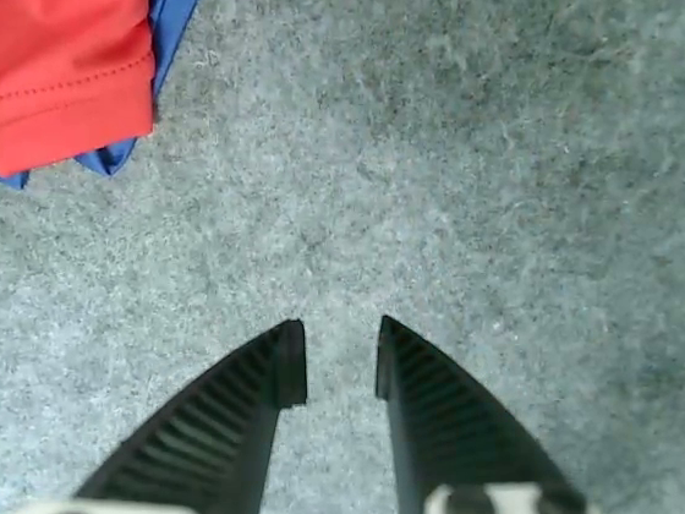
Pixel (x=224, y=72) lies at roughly 15.8 centimeters from the camera.
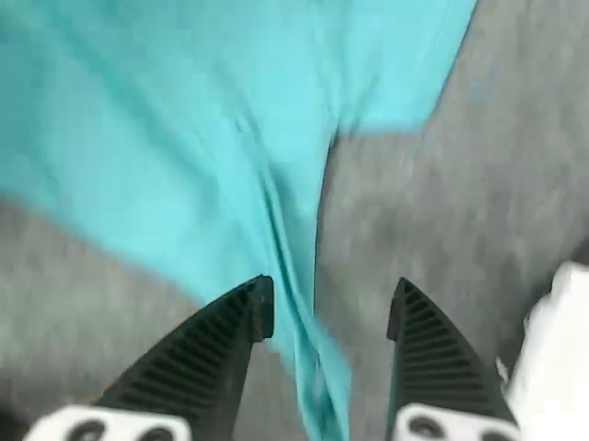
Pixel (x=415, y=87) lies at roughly 20.4 centimeters from the camera.
